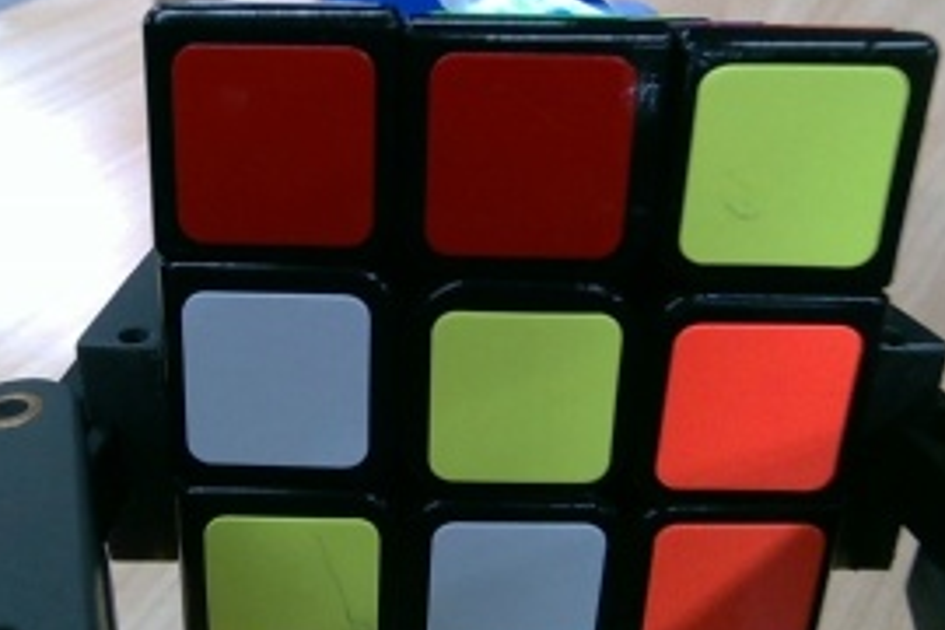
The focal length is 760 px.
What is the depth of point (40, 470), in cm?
6.3
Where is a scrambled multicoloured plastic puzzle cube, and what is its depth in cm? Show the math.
Location: (530, 229)
Edges: (169, 336), (876, 336)
Span in pixels = 876 − 169 = 707 px
Physical span ≈ 6.4 cm
Distance from the camera = focal length × physical span ÷ span in pixels = 760 × 6.4 ÷ 707 = 6.9 cm
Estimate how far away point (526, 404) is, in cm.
7.0
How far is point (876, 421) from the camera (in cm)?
7.4
